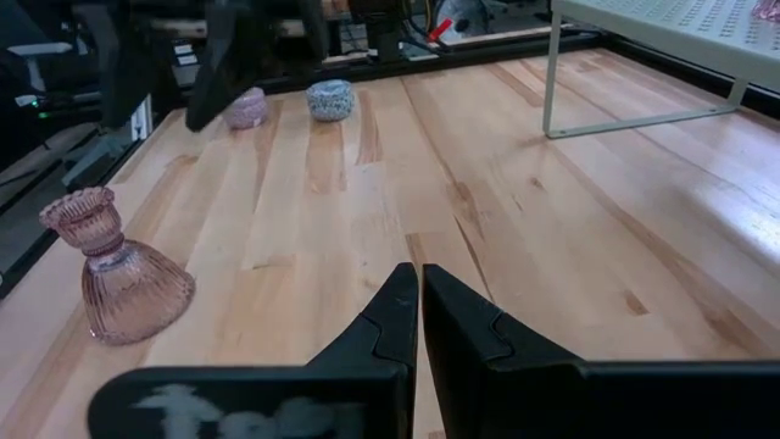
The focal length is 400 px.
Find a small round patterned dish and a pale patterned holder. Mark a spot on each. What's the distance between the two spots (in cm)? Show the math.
Small round patterned dish: pixel (329, 95), depth ~ 50.2 cm
Pale patterned holder: pixel (137, 285), depth ~ 25.7 cm
Offset in the image plane ~ 21.9 cm
Depth offset = 50.2 - 25.7 = 24.5 cm
Straight-line distance = sqrt(offset in the image plane**2 + depth offset**2) = sqrt(21.9**2 + 24.5**2) = 32.9 cm
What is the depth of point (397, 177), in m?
0.392
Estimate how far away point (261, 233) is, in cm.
34.0
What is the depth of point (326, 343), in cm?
24.3
